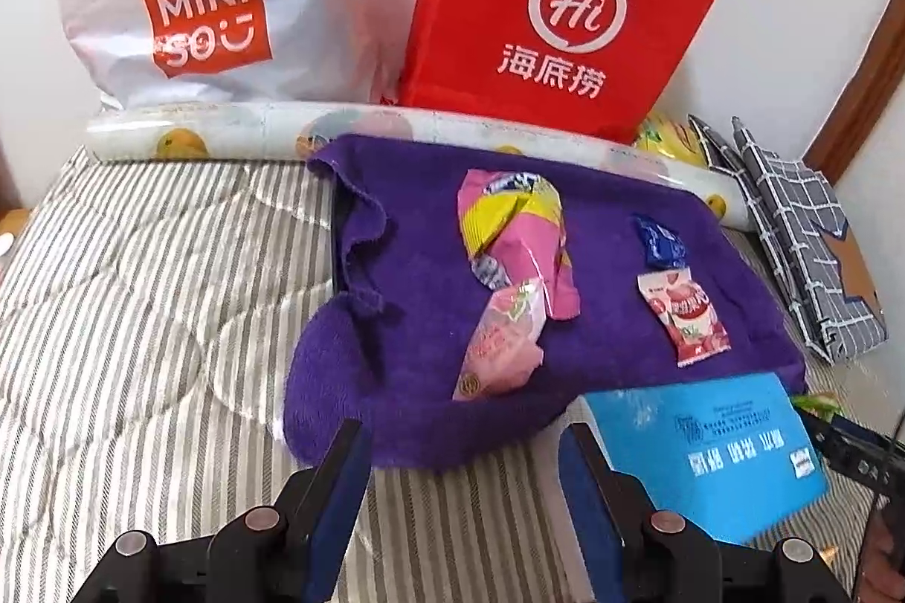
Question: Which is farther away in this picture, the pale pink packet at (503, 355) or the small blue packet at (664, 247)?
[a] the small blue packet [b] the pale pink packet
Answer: [a] the small blue packet

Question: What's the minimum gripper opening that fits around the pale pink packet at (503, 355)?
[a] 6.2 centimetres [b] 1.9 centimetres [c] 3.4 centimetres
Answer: [c] 3.4 centimetres

